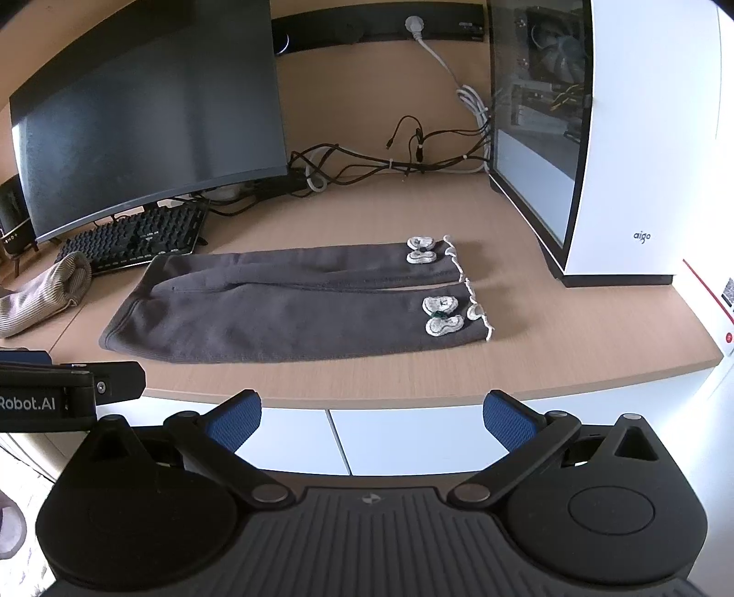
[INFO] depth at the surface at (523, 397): 27 centimeters.
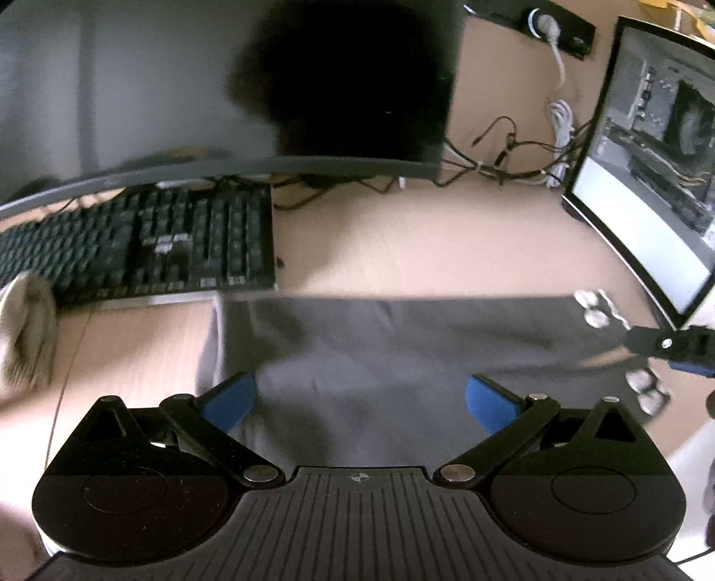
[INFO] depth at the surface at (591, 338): 31 centimeters.
